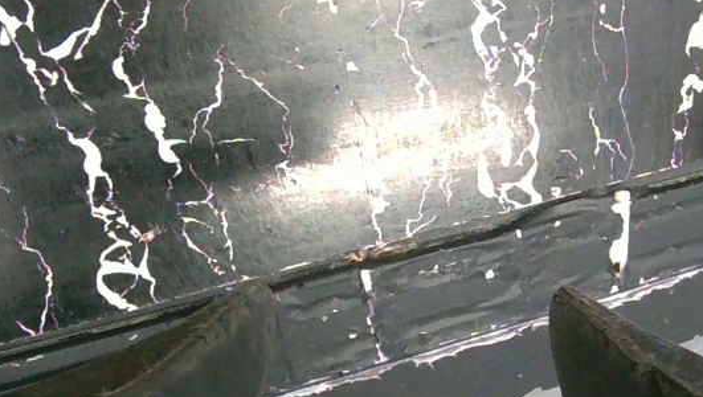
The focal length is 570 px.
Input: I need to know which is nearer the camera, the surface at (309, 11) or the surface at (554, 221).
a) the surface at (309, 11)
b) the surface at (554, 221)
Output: a
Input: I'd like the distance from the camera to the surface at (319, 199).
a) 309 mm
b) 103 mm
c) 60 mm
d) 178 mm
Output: a
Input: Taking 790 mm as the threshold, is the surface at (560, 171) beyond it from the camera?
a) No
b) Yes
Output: a
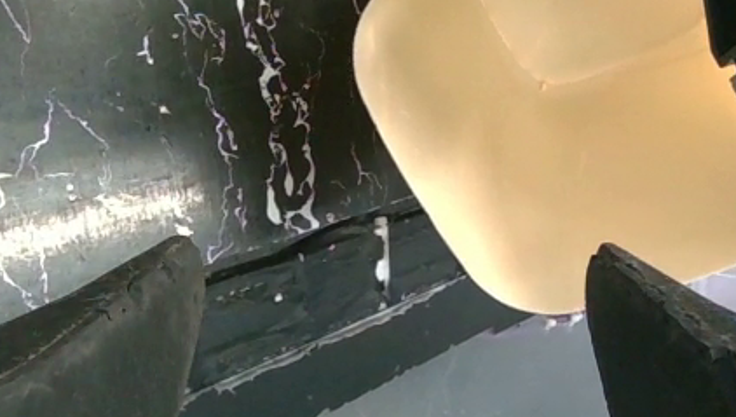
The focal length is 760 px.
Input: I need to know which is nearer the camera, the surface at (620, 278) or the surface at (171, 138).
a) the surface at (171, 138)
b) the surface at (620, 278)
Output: b
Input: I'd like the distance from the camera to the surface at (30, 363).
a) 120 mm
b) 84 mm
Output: b
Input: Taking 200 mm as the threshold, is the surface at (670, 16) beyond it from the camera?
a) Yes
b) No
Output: a
